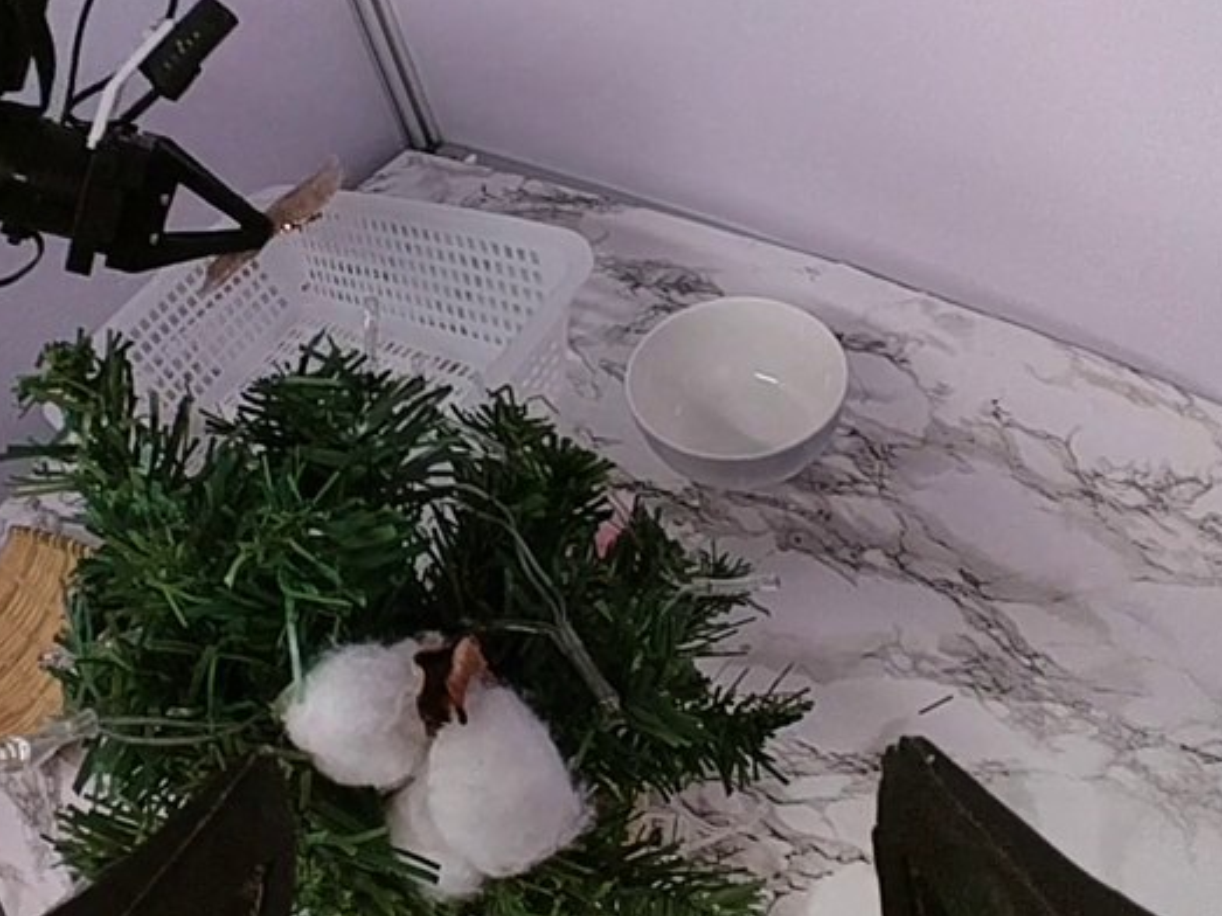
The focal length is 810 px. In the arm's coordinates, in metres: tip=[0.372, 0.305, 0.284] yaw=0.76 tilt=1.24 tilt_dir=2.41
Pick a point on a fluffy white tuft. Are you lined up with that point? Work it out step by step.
Fluffy white tuft: pixel (414, 835)
Spot straight below the gripper: (688, 912)
Offset right in the picture ≈ -0.040 m
Offset up in the picture ≈ 0.004 m
Picture right, in the arm's axes = (cos(yaw), sin(yaw)) = (cos(0.76), sin(0.76)) = (0.725, 0.689)
Picture up, in the arm's axes = (-sin(yaw), cos(yaw)) = (-0.689, 0.725)
Move = offset right × picture right + offset up × picture up = -0.040 × (0.725, 0.689) + 0.004 × (-0.689, 0.725) = (-0.032, -0.025) m
Target = tip + move = (0.372, 0.305) + (-0.032, -0.025) = (0.340, 0.280) m
Distance to move = √((-0.032)² + (-0.025)²) = 0.041 m
Lined up (within 0.02 m)? 0.041 ≥ 0.02, so no
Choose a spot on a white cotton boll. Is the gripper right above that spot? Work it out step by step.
White cotton boll: pixel (508, 807)
Spot straight below the gripper: (688, 912)
Offset right in the picture ≈ -0.020 m
Offset up in the picture ≈ 0.008 m
Picture right, in the arm's axes = (cos(yaw), sin(yaw)) = (cos(0.76), sin(0.76)) = (0.725, 0.689)
Picture up, in the arm's axes = (-sin(yaw), cos(yaw)) = (-0.689, 0.725)
Move = offset right × picture right + offset up × picture up = -0.020 × (0.725, 0.689) + 0.008 × (-0.689, 0.725) = (-0.020, -0.008) m
Target = tip + move = (0.372, 0.305) + (-0.020, -0.008) = (0.352, 0.297) m
Distance to move = √((-0.020)² + (-0.008)²) = 0.022 m
Lined up (within 0.02 m)? 0.022 ≥ 0.02, so no
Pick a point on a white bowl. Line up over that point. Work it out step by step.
White bowl: pixel (734, 384)
Spot straight below the gripper: (688, 912)
Offset right in the picture ≈ 0.039 m
Offset up in the picture ≈ 0.298 m
Picture right, in the arm's axes = (cos(yaw), sin(yaw)) = (cos(0.76), sin(0.76)) = (0.725, 0.689)
Picture up, in the arm's axes = (-sin(yaw), cos(yaw)) = (-0.689, 0.725)
Move = offset right × picture right + offset up × picture up = 0.039 × (0.725, 0.689) + 0.298 × (-0.689, 0.725) = (-0.177, 0.243) m
Target = tip + move = (0.372, 0.305) + (-0.177, 0.243) = (0.195, 0.548) m
Distance to move = √((-0.177)² + 0.243²) = 0.301 m
Lined up already (within 0.02 m)? 0.301 ≥ 0.02, so no
